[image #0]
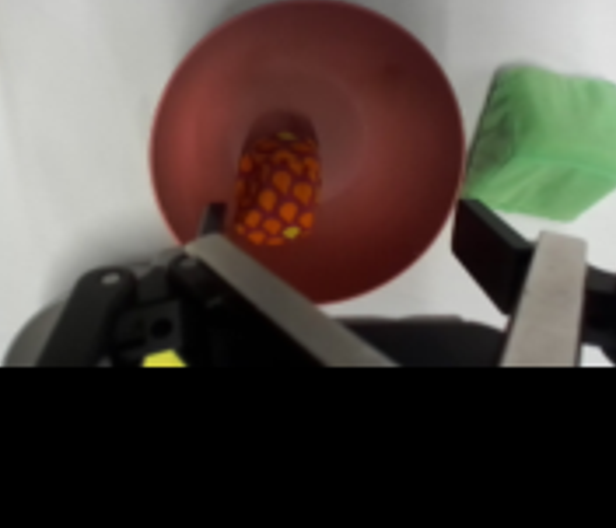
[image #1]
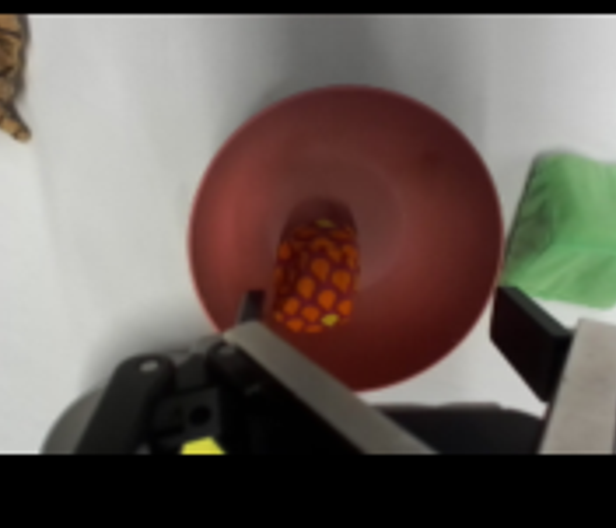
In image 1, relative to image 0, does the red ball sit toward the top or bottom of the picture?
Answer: Bottom.
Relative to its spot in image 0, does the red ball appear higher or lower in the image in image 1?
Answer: Lower.
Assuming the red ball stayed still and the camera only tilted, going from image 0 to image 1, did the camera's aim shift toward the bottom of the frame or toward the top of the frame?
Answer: Toward the top of the frame.
